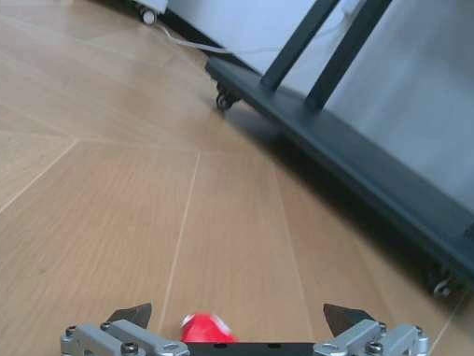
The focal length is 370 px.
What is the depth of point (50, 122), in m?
0.420
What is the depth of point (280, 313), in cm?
34.5
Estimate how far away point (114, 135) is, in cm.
47.0
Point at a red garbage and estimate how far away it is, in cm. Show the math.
Position in the image: (206, 328)
Opposite edges: (180, 328), (230, 328)
Size in pixels = 230 − 180 = 50 px
Real size ≈ 3.2 cm
Distance from the camera = focal length × real size ÷ size in pixels = 370 × 3.2 ÷ 50 = 23.7 cm
